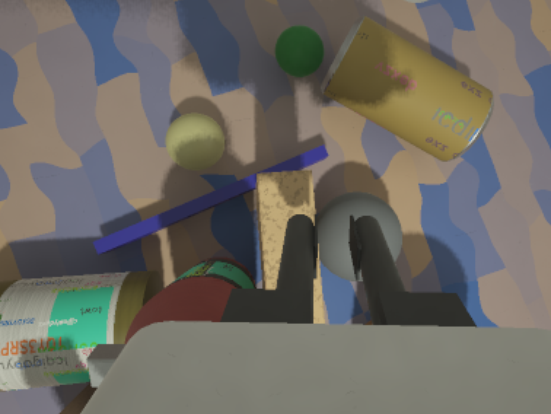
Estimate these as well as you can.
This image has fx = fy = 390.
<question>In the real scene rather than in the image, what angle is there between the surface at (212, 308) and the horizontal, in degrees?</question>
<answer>65 deg</answer>
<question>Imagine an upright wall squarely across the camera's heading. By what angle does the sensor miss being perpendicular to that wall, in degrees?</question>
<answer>4 deg</answer>
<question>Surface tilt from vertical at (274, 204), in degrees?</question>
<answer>90 deg</answer>
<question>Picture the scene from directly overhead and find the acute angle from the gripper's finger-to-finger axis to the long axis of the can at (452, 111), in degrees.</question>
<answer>26 deg</answer>
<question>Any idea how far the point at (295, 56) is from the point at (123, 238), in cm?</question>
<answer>18.5 centimetres</answer>
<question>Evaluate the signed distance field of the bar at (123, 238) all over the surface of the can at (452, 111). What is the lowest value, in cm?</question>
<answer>3.5 centimetres</answer>
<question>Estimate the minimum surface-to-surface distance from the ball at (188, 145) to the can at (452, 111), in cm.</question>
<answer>8.3 centimetres</answer>
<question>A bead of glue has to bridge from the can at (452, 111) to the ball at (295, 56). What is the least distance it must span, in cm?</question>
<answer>0.8 centimetres</answer>
